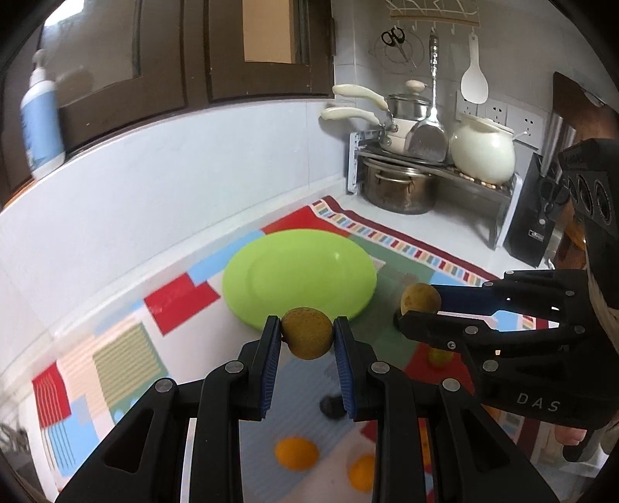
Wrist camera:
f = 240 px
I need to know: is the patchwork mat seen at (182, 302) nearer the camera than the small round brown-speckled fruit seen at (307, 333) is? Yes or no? No.
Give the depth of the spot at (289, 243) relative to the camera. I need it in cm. 40.2 cm.
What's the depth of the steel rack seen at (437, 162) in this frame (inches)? 16.6 in.
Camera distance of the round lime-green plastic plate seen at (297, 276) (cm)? 34.8 cm.
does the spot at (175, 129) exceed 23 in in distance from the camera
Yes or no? No.
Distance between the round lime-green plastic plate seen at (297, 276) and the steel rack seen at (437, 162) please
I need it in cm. 38.4 cm.
